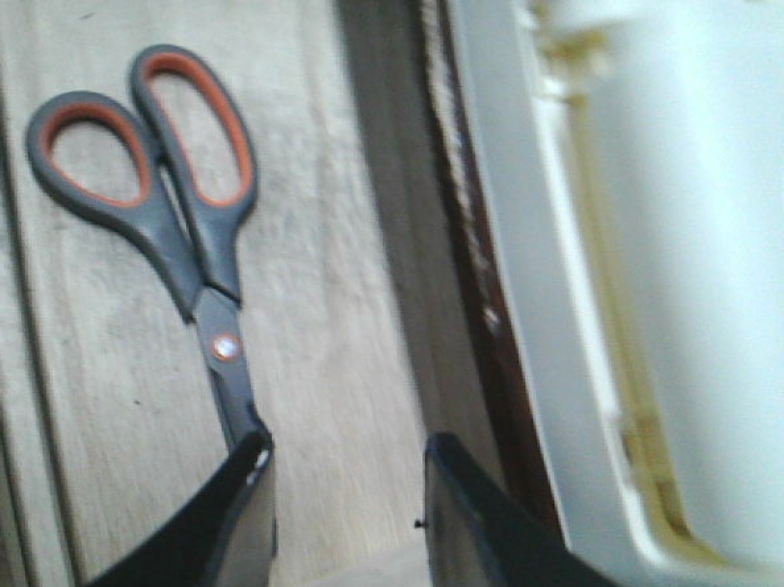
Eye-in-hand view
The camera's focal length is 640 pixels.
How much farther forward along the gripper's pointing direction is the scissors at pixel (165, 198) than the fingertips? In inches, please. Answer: 5.3
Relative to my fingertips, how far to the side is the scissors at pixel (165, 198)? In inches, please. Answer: left by 2.8
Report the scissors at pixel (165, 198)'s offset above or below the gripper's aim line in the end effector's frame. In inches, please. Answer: up by 1.0
